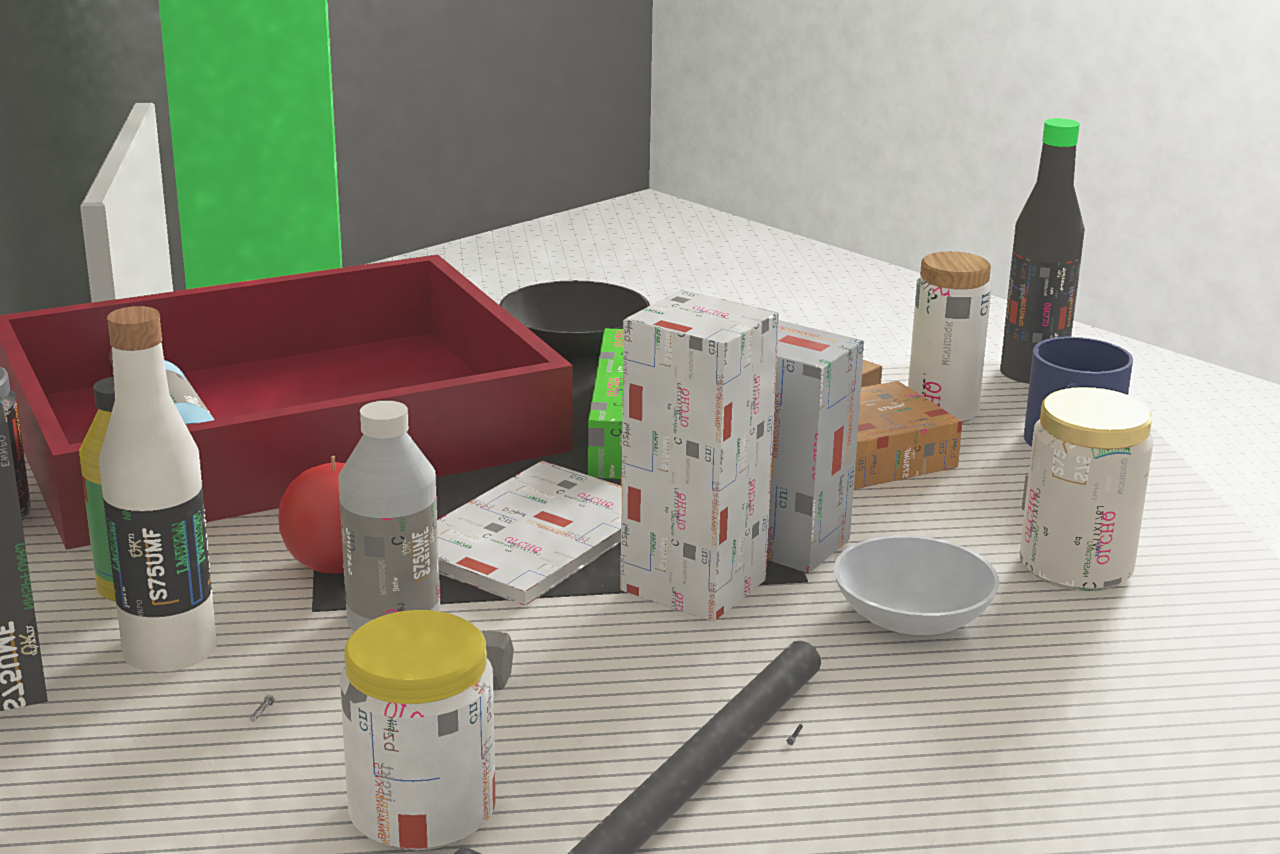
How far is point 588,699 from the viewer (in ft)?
3.614

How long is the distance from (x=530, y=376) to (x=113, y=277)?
4.125 feet

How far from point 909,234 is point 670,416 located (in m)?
3.382

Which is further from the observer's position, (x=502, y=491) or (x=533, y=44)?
(x=533, y=44)

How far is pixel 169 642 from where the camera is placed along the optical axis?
3.659 ft

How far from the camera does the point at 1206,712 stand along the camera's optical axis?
1.099 metres

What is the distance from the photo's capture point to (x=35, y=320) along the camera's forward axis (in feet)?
4.865

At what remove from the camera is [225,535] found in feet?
4.239

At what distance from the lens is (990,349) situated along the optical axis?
3.971m

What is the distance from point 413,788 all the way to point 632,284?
3.434 meters

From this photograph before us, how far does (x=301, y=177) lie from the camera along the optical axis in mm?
3623

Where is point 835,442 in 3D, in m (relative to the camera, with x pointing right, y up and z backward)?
(0.137, -0.011, -1.233)

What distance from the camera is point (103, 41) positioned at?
147.90 inches

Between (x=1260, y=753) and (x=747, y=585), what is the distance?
0.349 meters

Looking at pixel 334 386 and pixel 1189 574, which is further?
pixel 334 386

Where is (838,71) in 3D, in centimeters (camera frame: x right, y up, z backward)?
(50.1, 89.7, -444.9)

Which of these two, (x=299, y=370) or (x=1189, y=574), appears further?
(x=299, y=370)
